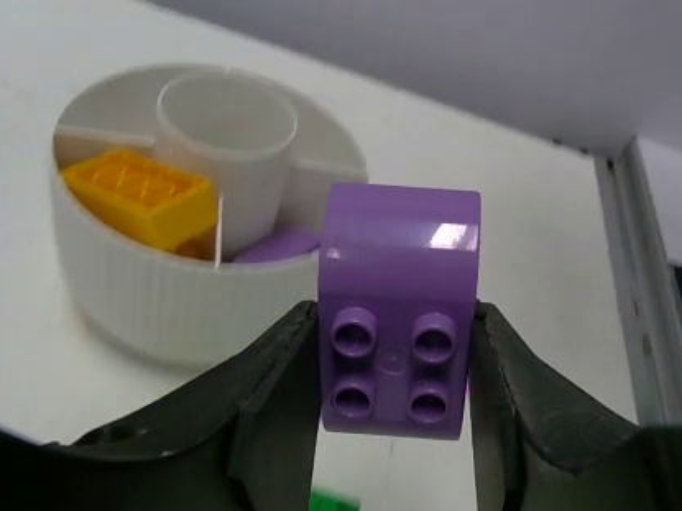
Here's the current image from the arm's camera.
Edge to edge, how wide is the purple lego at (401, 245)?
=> about 3.1cm
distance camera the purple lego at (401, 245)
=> about 13.1cm
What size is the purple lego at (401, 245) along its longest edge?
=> about 5.6cm
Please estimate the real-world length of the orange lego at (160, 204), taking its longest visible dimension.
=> about 7.0cm
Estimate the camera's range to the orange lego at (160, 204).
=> about 26.2cm
